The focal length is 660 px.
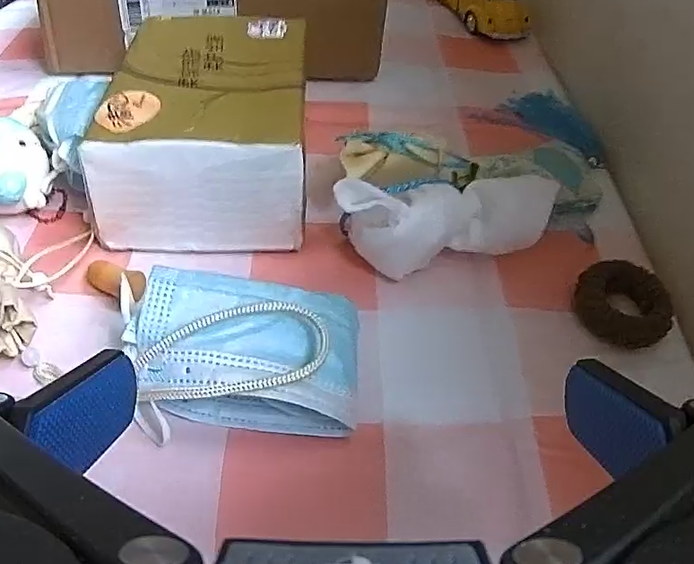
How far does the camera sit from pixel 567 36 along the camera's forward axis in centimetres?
42.5

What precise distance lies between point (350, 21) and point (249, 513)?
290 mm

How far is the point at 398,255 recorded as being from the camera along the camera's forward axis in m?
0.277

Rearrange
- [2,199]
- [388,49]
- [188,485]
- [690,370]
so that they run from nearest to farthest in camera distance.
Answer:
[188,485], [690,370], [2,199], [388,49]

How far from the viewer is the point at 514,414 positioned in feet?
0.791

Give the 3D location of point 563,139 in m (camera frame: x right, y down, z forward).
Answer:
(0.128, -0.082, 0.375)

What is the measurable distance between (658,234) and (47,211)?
30.7 cm

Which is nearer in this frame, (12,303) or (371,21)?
(12,303)

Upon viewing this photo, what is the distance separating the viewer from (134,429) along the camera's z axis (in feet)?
0.750

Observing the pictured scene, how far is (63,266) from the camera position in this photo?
0.285 metres

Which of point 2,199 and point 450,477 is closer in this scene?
point 450,477

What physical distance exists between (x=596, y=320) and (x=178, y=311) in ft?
0.543

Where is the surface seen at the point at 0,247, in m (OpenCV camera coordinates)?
(-0.145, -0.012, 0.254)

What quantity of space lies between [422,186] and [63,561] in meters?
0.248

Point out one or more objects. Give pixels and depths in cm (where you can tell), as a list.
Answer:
- gold-topped tissue pack [195,138]: 25.7 cm
- ring [623,303]
- toy car [480,0]: 46.7 cm
- pale blue face mask [247,350]: 22.4 cm
- tabletop [448,466]: 22.5 cm
- cardboard box [210,7]

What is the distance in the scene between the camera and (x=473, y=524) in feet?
0.685

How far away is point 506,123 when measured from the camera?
387 millimetres

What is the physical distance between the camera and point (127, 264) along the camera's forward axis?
0.289m
